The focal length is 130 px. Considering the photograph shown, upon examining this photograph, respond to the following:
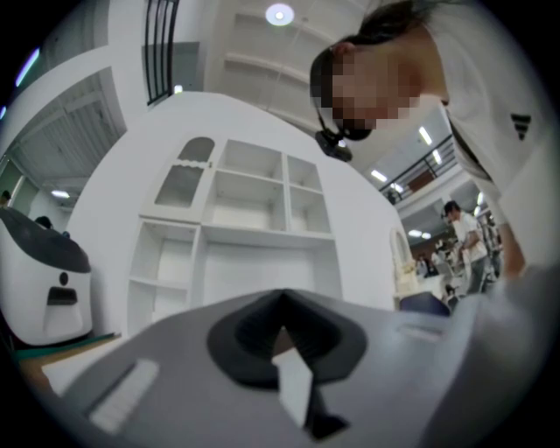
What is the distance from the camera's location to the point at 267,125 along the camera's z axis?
141.4 cm

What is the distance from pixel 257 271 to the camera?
28.98 inches

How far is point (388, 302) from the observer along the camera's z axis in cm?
101.6

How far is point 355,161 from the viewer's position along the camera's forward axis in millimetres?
5189

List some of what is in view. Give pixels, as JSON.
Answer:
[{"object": "shelf hutch", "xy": [254, 227]}]

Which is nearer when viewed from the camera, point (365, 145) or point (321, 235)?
point (321, 235)

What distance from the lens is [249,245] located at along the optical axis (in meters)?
0.783

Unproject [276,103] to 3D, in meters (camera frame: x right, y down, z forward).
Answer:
(-0.162, -4.177, 3.608)

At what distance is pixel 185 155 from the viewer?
64.8 cm

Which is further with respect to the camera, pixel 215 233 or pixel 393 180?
pixel 393 180

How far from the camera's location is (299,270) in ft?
2.718

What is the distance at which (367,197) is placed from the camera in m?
1.597

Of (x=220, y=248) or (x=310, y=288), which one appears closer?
(x=220, y=248)

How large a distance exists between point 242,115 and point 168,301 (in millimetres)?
1982

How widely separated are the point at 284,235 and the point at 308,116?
535.9cm

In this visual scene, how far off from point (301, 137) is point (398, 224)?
2.043m

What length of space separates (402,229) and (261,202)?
2331 mm

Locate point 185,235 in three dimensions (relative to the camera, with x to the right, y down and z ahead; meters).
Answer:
(-0.466, 0.056, 0.553)
